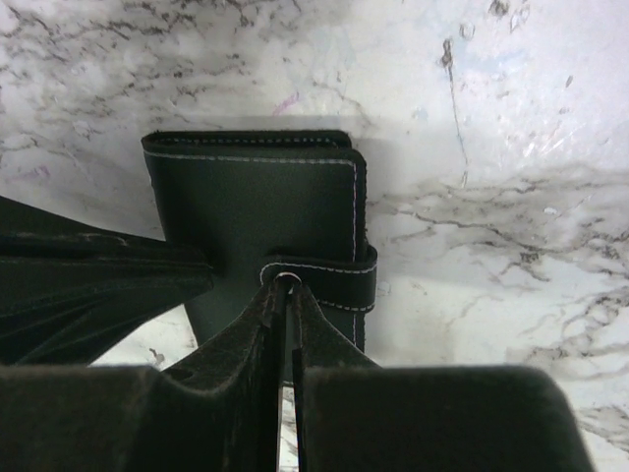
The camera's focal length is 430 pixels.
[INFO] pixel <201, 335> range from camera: 18.9 centimeters
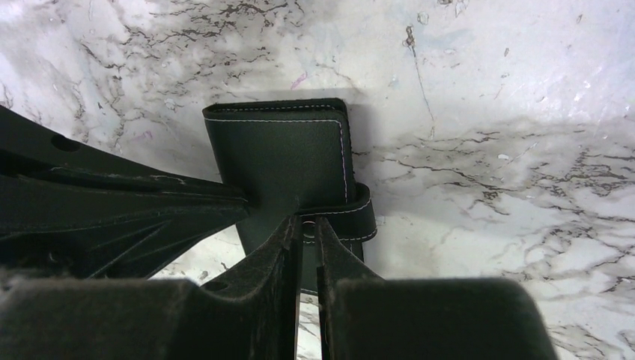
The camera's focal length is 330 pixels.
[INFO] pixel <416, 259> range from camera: 16.7 centimeters
